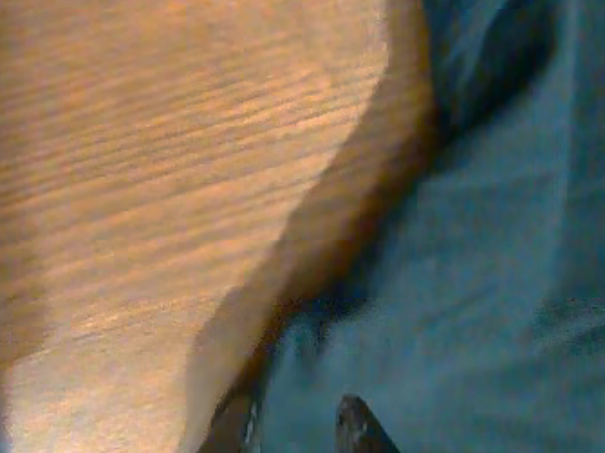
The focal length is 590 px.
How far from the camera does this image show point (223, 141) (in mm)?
182

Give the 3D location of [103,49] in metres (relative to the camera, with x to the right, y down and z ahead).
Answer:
(-0.058, -0.052, 0.170)

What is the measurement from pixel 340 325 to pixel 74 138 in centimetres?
9.8

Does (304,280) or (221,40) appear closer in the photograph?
(221,40)

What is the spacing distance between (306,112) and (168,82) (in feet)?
0.141

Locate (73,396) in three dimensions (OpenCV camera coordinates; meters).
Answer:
(-0.074, 0.055, 0.189)

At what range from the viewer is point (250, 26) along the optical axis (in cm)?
17.6

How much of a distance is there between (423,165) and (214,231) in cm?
7.2

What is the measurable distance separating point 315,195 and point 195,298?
51 mm

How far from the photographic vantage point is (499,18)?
0.176m

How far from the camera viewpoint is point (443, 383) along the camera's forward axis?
0.690 feet

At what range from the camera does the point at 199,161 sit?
0.596ft

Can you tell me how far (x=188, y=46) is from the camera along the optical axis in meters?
0.174

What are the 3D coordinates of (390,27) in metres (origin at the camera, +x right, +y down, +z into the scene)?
(0.028, -0.063, 0.184)

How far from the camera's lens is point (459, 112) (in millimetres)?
180

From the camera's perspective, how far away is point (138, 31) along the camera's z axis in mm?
171

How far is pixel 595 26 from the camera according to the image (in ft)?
0.636

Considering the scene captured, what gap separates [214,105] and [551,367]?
156mm

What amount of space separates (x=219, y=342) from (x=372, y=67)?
0.102 m
